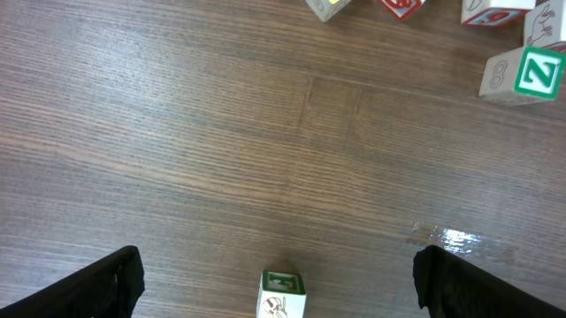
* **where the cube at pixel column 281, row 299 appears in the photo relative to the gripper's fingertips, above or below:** below
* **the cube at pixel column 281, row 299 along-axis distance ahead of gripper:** 0.057 m
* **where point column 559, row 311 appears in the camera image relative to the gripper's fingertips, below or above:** below
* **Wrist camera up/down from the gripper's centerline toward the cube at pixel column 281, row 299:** down
